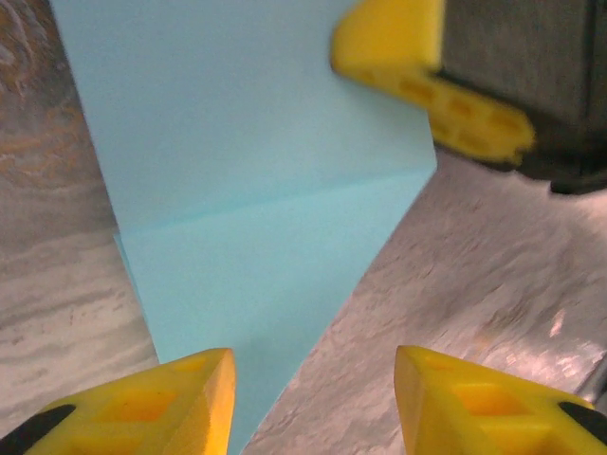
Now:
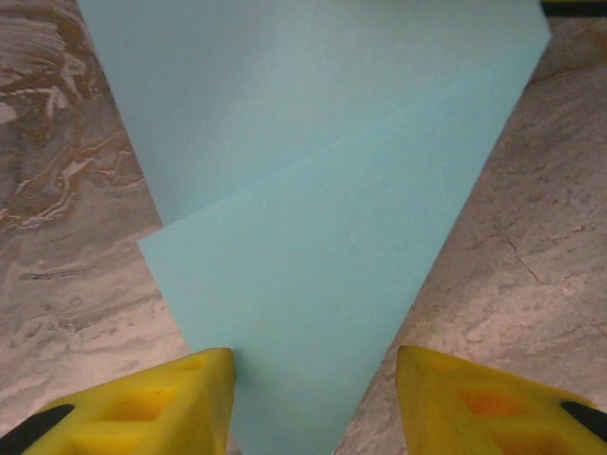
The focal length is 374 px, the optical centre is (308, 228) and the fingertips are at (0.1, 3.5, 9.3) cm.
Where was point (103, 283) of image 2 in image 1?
[11, 289]
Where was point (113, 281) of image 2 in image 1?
[26, 285]
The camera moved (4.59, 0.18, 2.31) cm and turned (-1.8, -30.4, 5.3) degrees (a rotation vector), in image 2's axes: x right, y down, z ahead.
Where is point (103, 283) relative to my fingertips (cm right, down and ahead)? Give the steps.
In image 1: (11, 289)
Lens distortion: small
With the camera's turn undone = (11, 289) rotated by (1.8, 30.4, -5.3) degrees = (260, 279)
Disparity in x = 260 - 103 = 157 px
Pixels from centre = 260 - 308 = -48 px
Depth = (focal length × move right - pixels from centre × move ahead) / disparity = (374 × 4.59 - (-48) × 2.31) / 157 = (1716.66 - (-110.88)) / 157 = 1827.54 / 157 = 11.6 cm
Right of the camera = (x - centre x) × depth / focal length = (103 - 308) × 11.6 / 374 = -6.4 cm
Down from the camera = (y - centre y) × depth / focal length = (283 - 228) × 11.6 / 374 = 1.7 cm
Offset = (right, down, depth) - fingertips = (-6.4, 1.7, 11.6) - (0.1, 3.5, 9.3) = (-6.5, -1.8, 2.3) cm
Would the fingertips close on that exact spot? no
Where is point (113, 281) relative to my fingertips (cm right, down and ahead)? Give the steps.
In image 1: (26, 285)
Lens distortion: small
With the camera's turn undone = (26, 285) rotated by (1.8, 30.4, -5.3) degrees = (269, 275)
Disparity in x = 269 - 113 = 156 px
Pixels from centre = 269 - 308 = -39 px
Depth = (focal length × move right - pixels from centre × move ahead) / disparity = (374 × 4.59 - (-39) × 2.31) / 156 = (1716.66 - (-90.09)) / 156 = 1806.75 / 156 = 11.6 cm
Right of the camera = (x - centre x) × depth / focal length = (113 - 308) × 11.6 / 374 = -6.0 cm
Down from the camera = (y - centre y) × depth / focal length = (281 - 228) × 11.6 / 374 = 1.6 cm
Offset = (right, down, depth) - fingertips = (-6.0, 1.6, 11.6) - (0.1, 3.5, 9.3) = (-6.1, -1.9, 2.3) cm
Would the fingertips close on that exact spot? no
